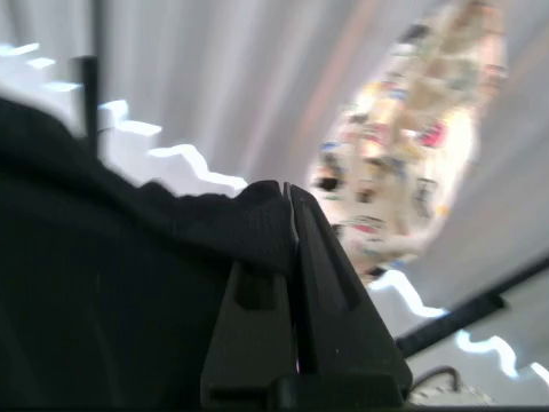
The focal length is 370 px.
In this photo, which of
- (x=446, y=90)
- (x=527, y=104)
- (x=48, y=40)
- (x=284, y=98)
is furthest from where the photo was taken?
(x=48, y=40)

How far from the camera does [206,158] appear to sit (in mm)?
1426

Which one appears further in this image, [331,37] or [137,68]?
[137,68]

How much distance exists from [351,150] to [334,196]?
6.7cm

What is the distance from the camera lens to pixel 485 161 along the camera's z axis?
100.7 cm

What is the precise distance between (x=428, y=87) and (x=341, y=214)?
0.18 meters

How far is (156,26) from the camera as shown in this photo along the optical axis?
1.16 metres

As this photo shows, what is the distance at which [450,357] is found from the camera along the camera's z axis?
1369mm

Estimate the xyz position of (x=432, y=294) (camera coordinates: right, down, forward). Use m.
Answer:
(0.567, 0.319, 1.378)

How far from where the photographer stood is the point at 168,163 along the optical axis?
1.45 meters

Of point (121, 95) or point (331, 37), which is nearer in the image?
point (331, 37)

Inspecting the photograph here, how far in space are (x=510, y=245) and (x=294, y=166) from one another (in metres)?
0.69

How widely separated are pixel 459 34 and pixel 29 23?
158.6 centimetres

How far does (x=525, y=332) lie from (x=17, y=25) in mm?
2181

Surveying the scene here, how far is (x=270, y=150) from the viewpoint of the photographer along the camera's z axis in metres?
1.27

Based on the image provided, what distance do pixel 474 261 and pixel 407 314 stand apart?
0.29m

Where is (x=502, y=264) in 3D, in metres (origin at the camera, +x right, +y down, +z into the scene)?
(0.693, 0.180, 1.177)

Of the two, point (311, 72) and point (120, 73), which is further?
point (120, 73)

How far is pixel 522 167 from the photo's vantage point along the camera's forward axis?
977 mm

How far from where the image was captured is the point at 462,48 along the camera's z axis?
0.39 meters

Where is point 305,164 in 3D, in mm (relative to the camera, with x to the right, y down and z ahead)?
(101, -138, 1244)

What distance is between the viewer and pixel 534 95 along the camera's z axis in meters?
0.87

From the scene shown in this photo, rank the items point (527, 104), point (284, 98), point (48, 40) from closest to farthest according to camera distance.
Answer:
point (527, 104) → point (284, 98) → point (48, 40)
